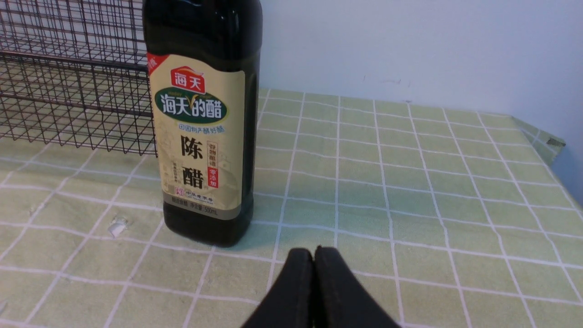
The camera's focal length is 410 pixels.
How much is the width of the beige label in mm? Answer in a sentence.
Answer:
From the image, the width of the beige label is estimated at 62 mm.
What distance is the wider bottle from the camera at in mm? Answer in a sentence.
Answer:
The scene depth at the wider bottle is 233 mm.
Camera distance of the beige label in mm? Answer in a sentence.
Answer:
The depth of the beige label is 257 mm.
